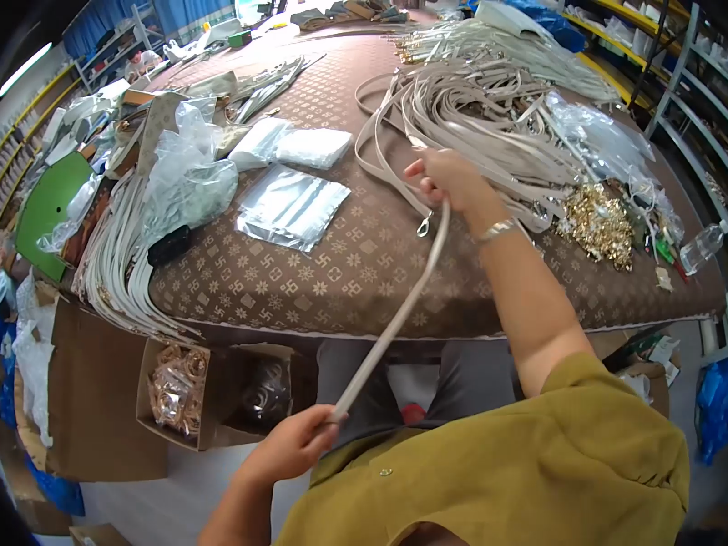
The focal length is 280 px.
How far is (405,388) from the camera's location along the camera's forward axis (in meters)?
1.033

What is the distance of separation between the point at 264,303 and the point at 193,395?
0.579m

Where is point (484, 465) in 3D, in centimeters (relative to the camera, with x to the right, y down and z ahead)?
(10.0, 16.4, 18.1)

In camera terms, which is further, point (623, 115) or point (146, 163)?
point (623, 115)

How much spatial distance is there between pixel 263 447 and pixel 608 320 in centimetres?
58.1

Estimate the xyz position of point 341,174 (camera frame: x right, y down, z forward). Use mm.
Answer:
(-43, -184, 503)

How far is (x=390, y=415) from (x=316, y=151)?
516 millimetres

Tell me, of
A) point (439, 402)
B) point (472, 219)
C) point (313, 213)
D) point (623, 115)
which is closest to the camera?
point (472, 219)

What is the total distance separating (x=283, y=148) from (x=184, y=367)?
0.723 metres

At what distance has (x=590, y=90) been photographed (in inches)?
27.65

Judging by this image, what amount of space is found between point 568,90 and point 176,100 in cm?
135.2

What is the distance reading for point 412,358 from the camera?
3.346ft

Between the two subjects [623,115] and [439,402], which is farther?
[623,115]

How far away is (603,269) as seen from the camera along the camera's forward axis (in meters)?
0.370

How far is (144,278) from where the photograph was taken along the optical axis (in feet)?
1.431

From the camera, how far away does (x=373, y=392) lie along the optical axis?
0.454 meters

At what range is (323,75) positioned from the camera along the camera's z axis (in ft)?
2.512

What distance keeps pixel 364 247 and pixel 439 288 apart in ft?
0.419

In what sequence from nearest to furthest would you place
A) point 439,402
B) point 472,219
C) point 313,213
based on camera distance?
point 472,219 → point 313,213 → point 439,402

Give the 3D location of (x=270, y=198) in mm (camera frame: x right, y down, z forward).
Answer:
(-176, -138, 491)

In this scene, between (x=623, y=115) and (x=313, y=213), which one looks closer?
(x=313, y=213)

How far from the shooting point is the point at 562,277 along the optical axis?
371 mm

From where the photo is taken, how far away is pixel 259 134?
0.553m
